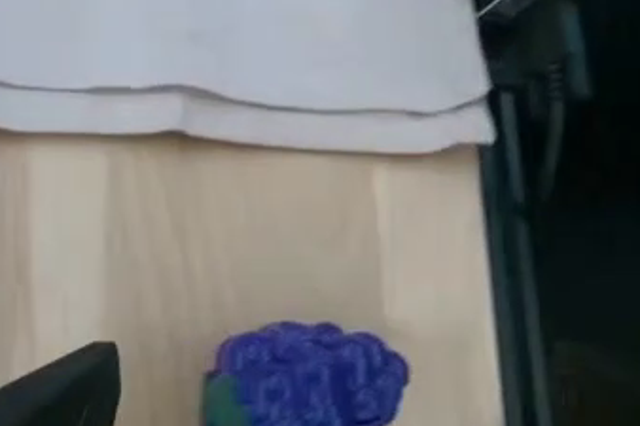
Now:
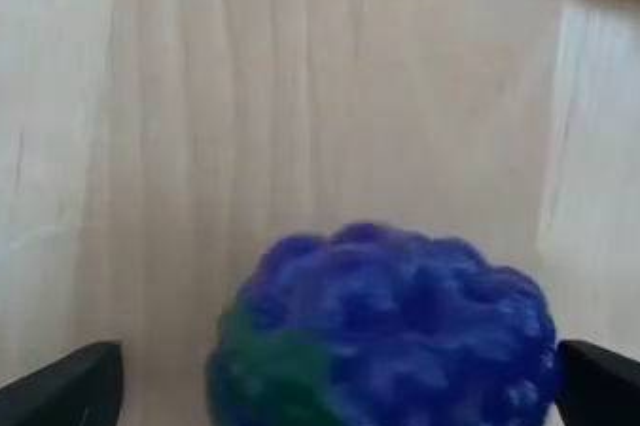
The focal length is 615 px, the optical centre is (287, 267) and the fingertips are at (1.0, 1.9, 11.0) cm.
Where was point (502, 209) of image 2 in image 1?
[358, 299]
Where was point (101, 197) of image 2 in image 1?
[113, 334]
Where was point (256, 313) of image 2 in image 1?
[210, 383]
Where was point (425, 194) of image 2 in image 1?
[308, 300]
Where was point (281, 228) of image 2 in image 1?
[223, 334]
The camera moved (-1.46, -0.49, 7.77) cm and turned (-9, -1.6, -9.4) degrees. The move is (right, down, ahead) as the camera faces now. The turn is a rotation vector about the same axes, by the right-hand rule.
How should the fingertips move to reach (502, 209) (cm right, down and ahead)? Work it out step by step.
Same point in image 1: (358, 299)
Lens distortion: small
Without the rotation = (358, 299) rotated by (9, 1.6, 9.4) degrees = (377, 215)
Shift in x = 377 - 502 = -125 px
Pixels from centre = 377 - 287 = 90 px
Depth = (focal length × move right - pixels from centre × move ahead) / shift = (615 × (-1.46) - 90 × 7.77) / (-125) = (-897.9 - 699.3) / (-125) = -1597.2 / (-125) = 12.8 cm
Right of the camera = (x - centre x) × depth / focal length = (502 - 287) × 12.8 / 615 = 4.5 cm
Down from the camera = (y - centre y) × depth / focal length = (209 - 267) × 12.8 / 615 = -1.2 cm
Offset = (right, down, depth) - fingertips = (4.5, -1.2, 12.8) - (1.0, 1.9, 11.0) = (3.5, -3.1, 1.8) cm
Between the fingers? no
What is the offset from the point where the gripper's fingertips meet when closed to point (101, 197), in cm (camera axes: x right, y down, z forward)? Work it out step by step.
Same point in image 1: (113, 334)
Lens distortion: small
Without the rotation = (113, 334) rotated by (9, 1.6, 9.4) degrees = (131, 210)
Shift in x = 131 - 101 = 30 px
Pixels from centre = 131 - 287 = -156 px
Depth = (focal length × move right - pixels from centre × move ahead) / shift = (615 × (-1.46) - (-156) × 7.77) / 30 = (-897.9 - (-1212.12)) / 30 = 314.22 / 30 = 10.5 cm
Right of the camera = (x - centre x) × depth / focal length = (101 - 287) × 10.5 / 615 = -3.2 cm
Down from the camera = (y - centre y) × depth / focal length = (197 - 267) × 10.5 / 615 = -1.2 cm
Offset = (right, down, depth) - fingertips = (-3.2, -1.2, 10.5) - (1.0, 1.9, 11.0) = (-4.2, -3.1, -0.5) cm
Between the fingers? no
